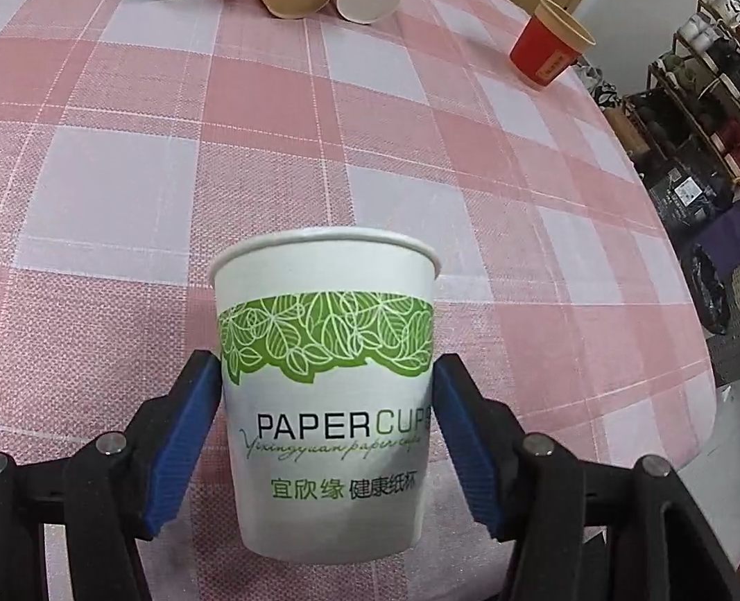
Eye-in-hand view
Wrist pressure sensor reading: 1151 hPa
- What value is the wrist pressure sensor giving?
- 1151 hPa
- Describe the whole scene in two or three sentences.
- A gripper with black jaws and blue pads is on either side of a white and green cup, over a table covered in a pink and white checked cloth. A red cup stands near the far edge of the table, and parts of other items can be seen at the top of the picture. On the right, beyond the table, there is a rack of shoes and some dark bags.
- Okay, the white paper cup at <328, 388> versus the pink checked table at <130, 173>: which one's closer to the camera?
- The white paper cup is closer to the camera.
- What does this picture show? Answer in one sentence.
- A white paper cup with a green leaf pattern is between the two jaws of a gripper, above a table with a pink and white checked cloth.
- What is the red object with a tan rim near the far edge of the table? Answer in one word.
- Cup
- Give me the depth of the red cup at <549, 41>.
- Close to 37.8 cm.
